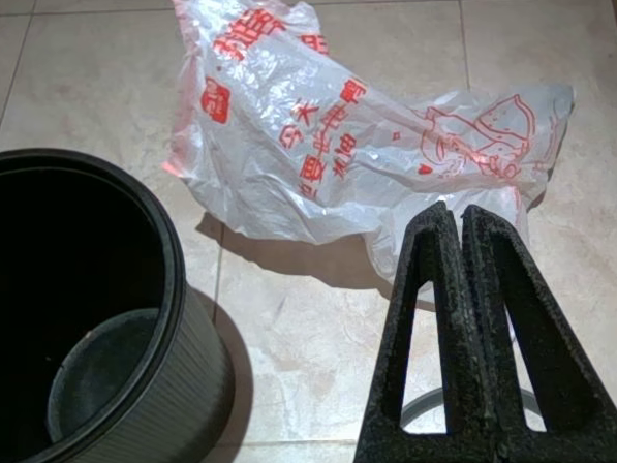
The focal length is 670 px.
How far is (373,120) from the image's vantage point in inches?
24.68

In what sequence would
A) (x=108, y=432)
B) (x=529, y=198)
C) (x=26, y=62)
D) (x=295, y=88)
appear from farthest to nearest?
1. (x=26, y=62)
2. (x=529, y=198)
3. (x=295, y=88)
4. (x=108, y=432)

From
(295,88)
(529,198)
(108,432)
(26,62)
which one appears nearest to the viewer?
(108,432)

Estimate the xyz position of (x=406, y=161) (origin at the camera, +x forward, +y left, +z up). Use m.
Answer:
(0.648, -0.097, 0.067)

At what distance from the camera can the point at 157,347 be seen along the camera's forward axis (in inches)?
18.90

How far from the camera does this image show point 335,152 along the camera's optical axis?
2.036 feet

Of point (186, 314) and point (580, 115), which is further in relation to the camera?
point (580, 115)

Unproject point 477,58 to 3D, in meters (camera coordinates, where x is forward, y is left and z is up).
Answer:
(0.848, -0.220, 0.225)

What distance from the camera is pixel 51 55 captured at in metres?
0.937

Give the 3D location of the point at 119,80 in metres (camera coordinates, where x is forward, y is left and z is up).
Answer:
(0.905, 0.239, 0.193)

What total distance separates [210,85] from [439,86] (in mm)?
342

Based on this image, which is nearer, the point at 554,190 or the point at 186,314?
the point at 186,314

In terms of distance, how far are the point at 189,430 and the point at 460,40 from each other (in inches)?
23.08

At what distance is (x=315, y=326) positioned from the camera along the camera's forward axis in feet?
2.394

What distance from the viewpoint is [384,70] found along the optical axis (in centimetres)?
86.0

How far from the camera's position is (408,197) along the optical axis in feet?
2.146

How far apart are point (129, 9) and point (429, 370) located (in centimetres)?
63.6

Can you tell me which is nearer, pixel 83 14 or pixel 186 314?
pixel 186 314

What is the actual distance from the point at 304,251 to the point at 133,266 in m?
0.187

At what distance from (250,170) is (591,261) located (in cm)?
38.7

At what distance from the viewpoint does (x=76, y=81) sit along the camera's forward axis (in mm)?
913

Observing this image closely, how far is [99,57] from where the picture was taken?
925 mm

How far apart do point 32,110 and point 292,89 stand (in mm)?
447
